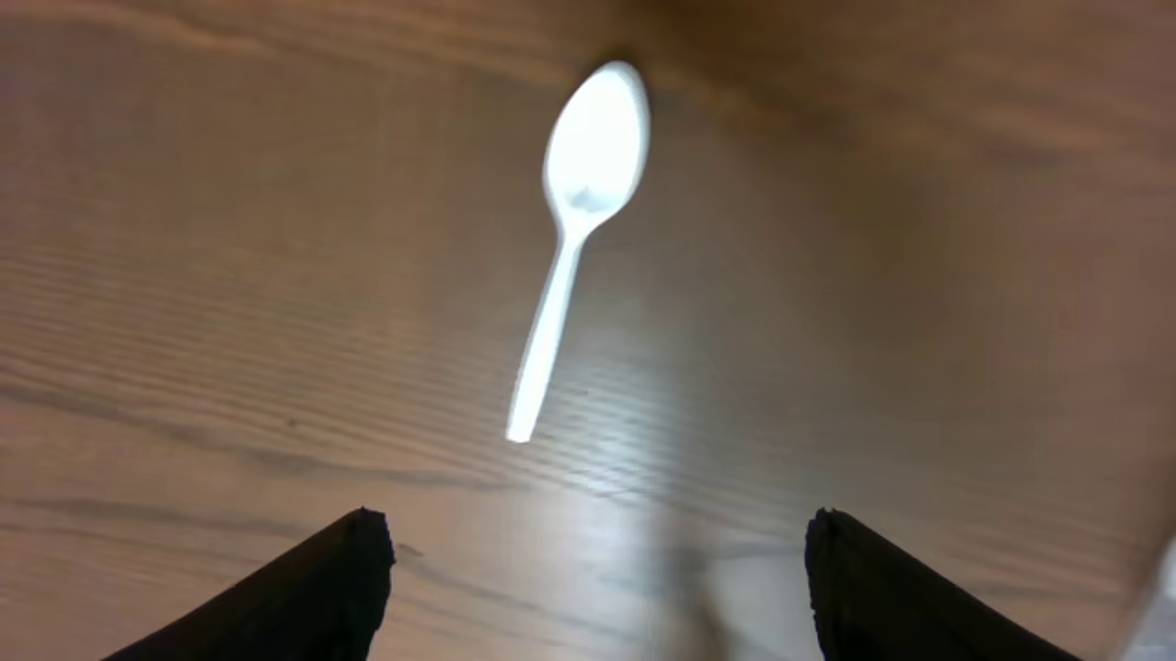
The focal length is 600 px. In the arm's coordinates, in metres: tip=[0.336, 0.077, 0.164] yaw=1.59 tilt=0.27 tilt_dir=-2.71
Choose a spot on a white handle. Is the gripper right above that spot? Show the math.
White handle: at (557, 292)
Going straight down, the gripper lands at: (634, 326)
Gap right in the picture ≈ -0.034 m
Gap up in the picture ≈ 0.014 m
Picture right, in the arm's axes = (cos(yaw), sin(yaw)) = (cos(1.59), sin(1.59)) = (-0.019, 1.000)
Picture up, in the arm's axes = (-sin(yaw), cos(yaw)) = (-1.000, -0.019)
Move = gap right × picture right + gap up × picture up = -0.034 × (-0.019, 1.000) + 0.014 × (-1.000, -0.019) = (-0.013, -0.034) m
New position = tip + move = (0.336, 0.077) + (-0.013, -0.034) = (0.323, 0.043) m
Length of the move = √((-0.013)² + (-0.034)²) = 0.036 m
Lined up (within 0.02 m)? 0.036 ≥ 0.02, so no
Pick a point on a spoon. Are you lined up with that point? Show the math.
Spoon: at (598, 145)
Going straight down, the gripper lands at: (634, 326)
Gap right in the picture ≈ -0.016 m
Gap up in the picture ≈ 0.075 m
Picture right, in the arm's axes = (cos(yaw), sin(yaw)) = (cos(1.59), sin(1.59)) = (-0.019, 1.000)
Picture up, in the arm's axes = (-sin(yaw), cos(yaw)) = (-1.000, -0.019)
Move = gap right × picture right + gap up × picture up = -0.016 × (-0.019, 1.000) + 0.075 × (-1.000, -0.019) = (-0.075, -0.017) m
New position = tip + move = (0.336, 0.077) + (-0.075, -0.017) = (0.261, 0.060) m
Length of the move = √((-0.075)² + (-0.017)²) = 0.077 m
Lined up (within 0.02 m)? 0.077 ≥ 0.02, so no
